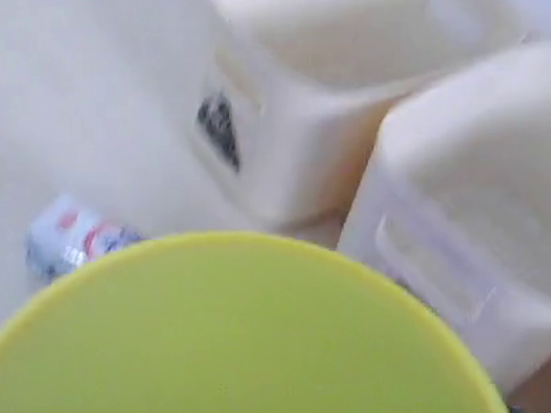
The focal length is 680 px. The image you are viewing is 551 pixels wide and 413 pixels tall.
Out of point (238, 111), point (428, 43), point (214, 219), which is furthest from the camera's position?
point (428, 43)

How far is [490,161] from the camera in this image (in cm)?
61.5

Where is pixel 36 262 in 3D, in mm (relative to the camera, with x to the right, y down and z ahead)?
(-170, 40, 477)

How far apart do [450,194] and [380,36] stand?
0.17 m

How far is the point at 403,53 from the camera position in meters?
0.67

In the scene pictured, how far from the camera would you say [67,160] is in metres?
0.59

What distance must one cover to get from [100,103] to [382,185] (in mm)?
332

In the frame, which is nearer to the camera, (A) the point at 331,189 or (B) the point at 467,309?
(B) the point at 467,309

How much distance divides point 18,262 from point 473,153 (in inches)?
15.05

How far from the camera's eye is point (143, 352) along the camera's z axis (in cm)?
8.1

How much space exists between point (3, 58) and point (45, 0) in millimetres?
117

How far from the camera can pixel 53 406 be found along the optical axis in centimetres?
7.7

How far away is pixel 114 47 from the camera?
723 mm

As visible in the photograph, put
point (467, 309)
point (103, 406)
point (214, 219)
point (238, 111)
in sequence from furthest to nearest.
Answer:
1. point (214, 219)
2. point (238, 111)
3. point (467, 309)
4. point (103, 406)

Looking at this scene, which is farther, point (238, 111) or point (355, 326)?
point (238, 111)

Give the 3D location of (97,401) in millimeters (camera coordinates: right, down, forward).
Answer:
(-21, 23, 78)

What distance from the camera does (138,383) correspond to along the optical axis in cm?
7.9

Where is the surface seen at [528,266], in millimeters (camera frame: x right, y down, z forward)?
(219, 53, 616)

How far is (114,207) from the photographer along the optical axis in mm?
571

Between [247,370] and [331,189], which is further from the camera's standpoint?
[331,189]

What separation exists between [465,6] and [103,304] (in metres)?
0.61

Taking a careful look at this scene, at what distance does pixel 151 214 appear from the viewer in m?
0.58

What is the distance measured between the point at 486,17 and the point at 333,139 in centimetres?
22.4
